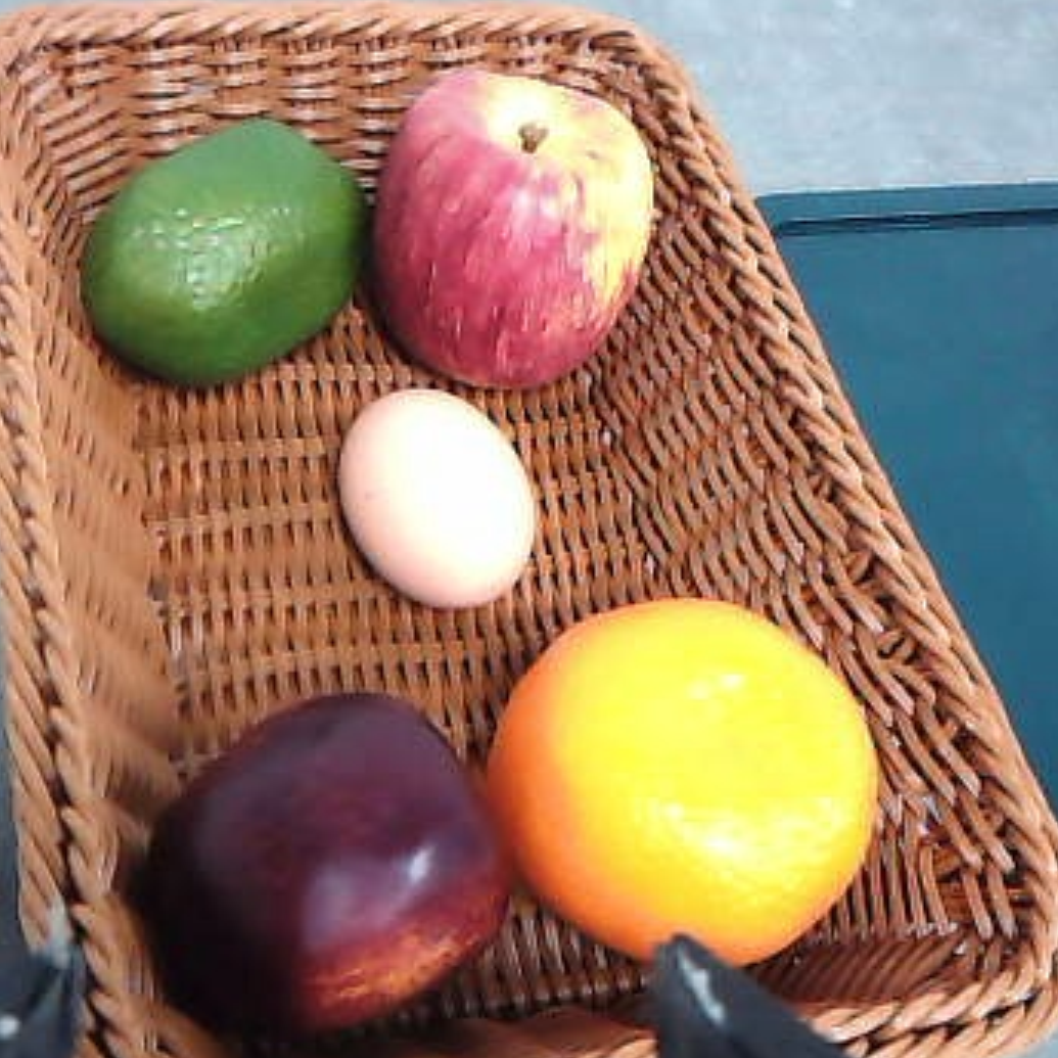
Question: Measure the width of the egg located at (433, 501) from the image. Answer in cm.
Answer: 4.6

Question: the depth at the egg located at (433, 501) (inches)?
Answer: 12.6

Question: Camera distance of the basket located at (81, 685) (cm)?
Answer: 26.5

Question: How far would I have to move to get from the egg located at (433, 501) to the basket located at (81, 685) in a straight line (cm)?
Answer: 9.7

